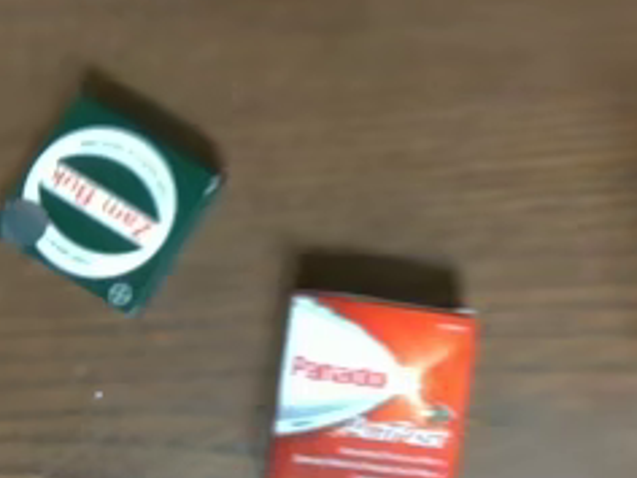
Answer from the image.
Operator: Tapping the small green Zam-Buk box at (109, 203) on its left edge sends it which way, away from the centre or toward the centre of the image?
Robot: toward the centre
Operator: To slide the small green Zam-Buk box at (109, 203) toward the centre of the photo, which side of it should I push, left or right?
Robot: left
